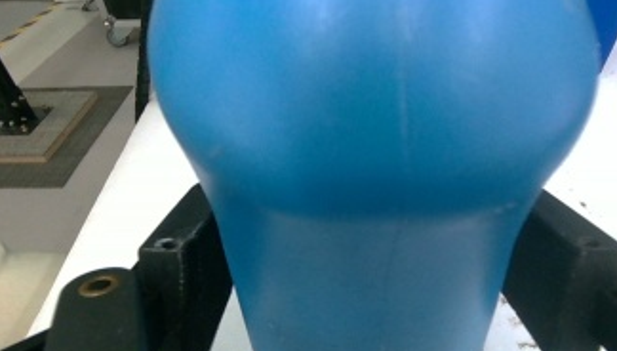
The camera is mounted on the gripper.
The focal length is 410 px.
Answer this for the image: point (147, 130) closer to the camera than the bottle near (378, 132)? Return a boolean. False
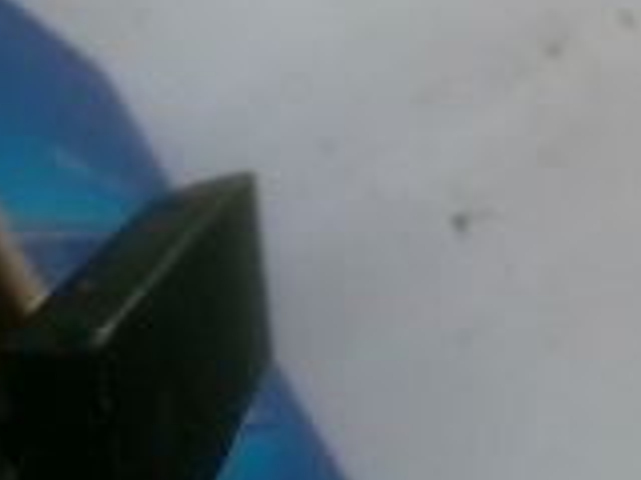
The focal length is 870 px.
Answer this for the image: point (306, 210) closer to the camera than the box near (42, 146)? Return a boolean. False
